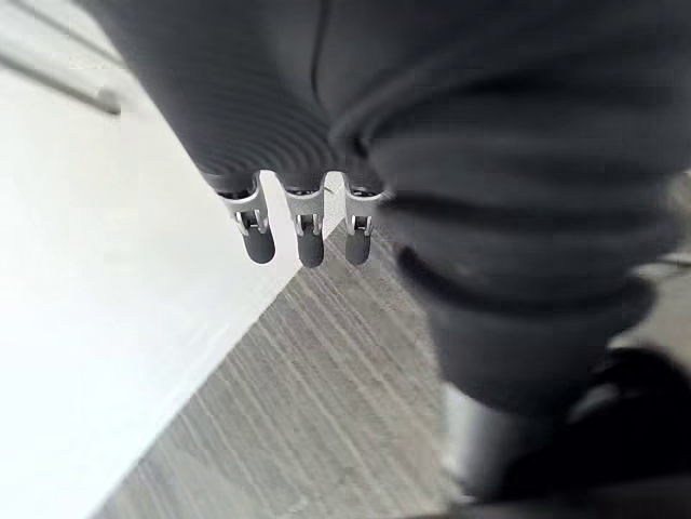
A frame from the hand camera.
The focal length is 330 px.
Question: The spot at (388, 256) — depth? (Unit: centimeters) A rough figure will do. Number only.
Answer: 65

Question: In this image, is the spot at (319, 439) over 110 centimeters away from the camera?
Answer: No

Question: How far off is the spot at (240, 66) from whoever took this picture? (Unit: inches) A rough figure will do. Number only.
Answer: 2

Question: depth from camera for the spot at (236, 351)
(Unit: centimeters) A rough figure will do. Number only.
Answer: 80

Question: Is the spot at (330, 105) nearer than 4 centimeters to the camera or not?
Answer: No

